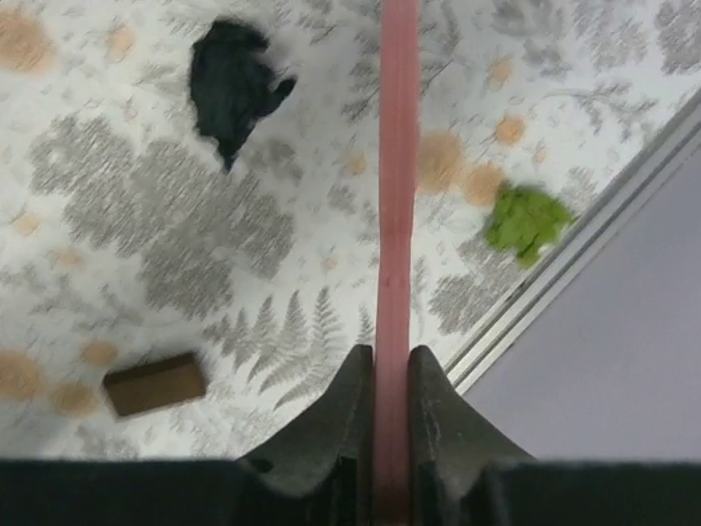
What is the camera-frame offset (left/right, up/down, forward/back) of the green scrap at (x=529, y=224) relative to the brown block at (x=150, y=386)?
25.2 cm right, 10.8 cm up and 2.0 cm forward
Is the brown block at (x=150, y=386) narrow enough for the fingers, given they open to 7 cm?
yep
